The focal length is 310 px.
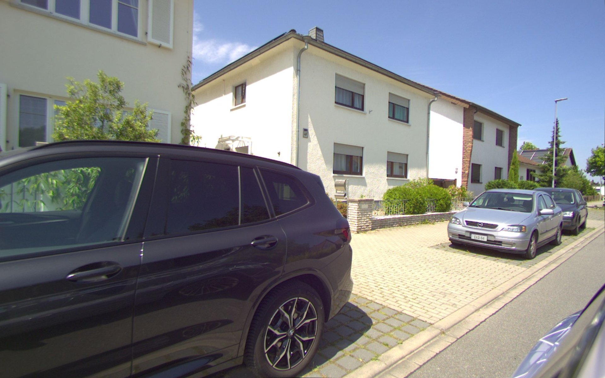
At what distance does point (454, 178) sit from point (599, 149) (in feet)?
45.5

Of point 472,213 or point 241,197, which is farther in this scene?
point 472,213

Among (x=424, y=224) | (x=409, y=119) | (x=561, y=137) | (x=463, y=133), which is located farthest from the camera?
(x=561, y=137)

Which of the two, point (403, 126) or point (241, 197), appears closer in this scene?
point (241, 197)

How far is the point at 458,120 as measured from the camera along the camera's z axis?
20789mm

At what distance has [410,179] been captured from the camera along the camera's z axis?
54.2ft

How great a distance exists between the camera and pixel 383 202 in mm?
10839

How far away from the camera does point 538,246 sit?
22.2ft

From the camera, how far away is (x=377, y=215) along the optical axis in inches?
434

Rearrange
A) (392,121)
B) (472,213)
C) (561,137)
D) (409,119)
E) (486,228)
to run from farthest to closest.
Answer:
(561,137) > (409,119) > (392,121) > (472,213) > (486,228)

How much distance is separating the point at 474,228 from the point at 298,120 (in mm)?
6781

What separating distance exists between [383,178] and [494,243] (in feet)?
28.2

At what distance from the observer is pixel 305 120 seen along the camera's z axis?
11.8m

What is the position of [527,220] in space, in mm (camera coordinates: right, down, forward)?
(4840, 705, 6600)

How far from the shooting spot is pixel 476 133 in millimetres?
22397

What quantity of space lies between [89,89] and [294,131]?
713 centimetres

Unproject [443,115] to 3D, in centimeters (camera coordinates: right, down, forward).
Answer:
(1002, -463, 2154)

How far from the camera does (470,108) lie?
2029cm

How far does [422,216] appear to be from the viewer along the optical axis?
11431 millimetres

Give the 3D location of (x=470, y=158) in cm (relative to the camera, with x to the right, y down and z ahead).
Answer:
(1119, -167, 2028)

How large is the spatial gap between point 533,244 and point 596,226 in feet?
29.0

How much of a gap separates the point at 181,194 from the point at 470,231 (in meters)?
6.82
